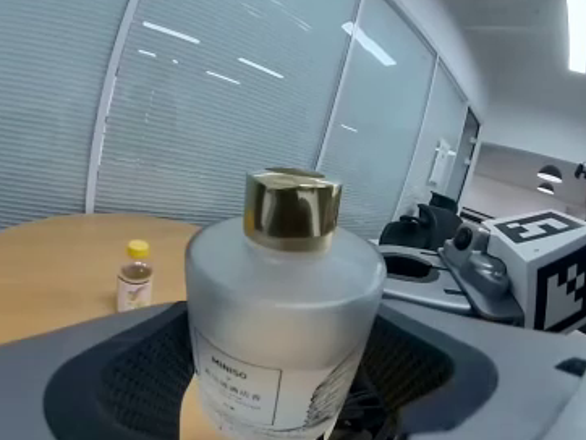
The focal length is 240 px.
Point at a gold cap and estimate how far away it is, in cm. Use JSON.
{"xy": [288, 206], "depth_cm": 5.8}
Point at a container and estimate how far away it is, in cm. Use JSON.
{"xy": [282, 287], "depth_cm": 5.6}
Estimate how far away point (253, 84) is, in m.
1.07
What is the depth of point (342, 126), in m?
1.43
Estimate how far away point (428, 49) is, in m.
1.74
